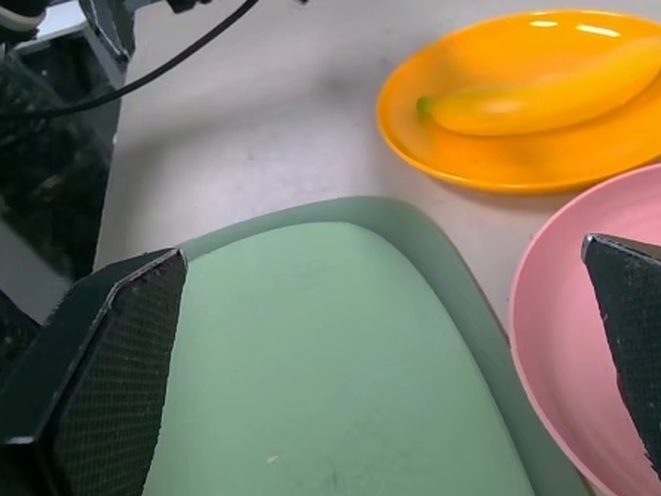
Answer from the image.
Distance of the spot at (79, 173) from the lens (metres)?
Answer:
0.75m or so.
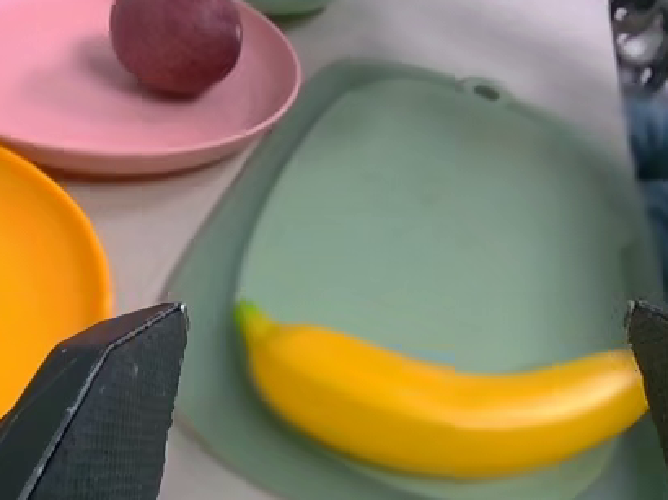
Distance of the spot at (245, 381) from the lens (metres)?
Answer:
0.22m or so.
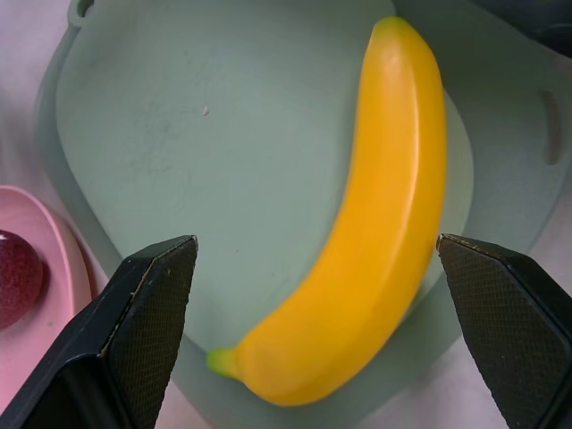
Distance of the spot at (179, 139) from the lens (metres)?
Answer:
0.19m or so.
